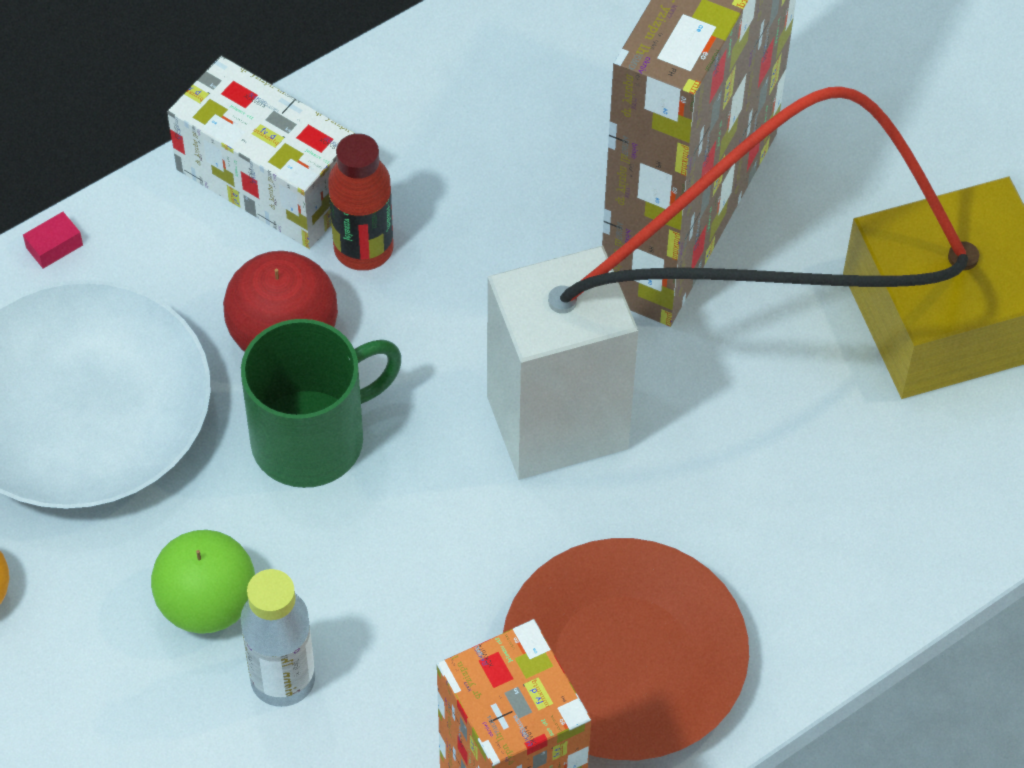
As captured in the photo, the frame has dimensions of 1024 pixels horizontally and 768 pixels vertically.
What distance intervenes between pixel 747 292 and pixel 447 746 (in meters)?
0.472

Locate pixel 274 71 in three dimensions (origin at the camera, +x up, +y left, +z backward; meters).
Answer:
(0.305, 0.232, -2.798)

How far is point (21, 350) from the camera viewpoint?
2.047 metres

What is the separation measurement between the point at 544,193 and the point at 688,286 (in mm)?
140

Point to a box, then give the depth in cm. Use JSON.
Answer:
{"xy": [257, 149], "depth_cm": 206.7}

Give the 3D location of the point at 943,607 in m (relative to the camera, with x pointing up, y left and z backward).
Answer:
(-0.153, -0.295, -1.960)

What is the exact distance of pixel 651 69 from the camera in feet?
6.073

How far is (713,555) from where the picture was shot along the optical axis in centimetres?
197.9

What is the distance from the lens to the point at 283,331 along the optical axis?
1.970m

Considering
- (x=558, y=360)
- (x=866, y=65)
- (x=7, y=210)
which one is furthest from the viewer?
(x=7, y=210)

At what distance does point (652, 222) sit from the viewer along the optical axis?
1.845 m

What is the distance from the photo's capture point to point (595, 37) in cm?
221.7

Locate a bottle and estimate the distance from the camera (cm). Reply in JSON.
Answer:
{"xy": [360, 204], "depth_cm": 203.0}

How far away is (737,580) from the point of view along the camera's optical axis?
196.9 cm

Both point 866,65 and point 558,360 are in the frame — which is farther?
point 866,65

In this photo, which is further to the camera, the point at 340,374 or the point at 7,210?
the point at 7,210

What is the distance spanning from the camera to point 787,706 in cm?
192.0

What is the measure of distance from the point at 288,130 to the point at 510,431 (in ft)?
0.933

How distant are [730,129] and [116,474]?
0.491 m
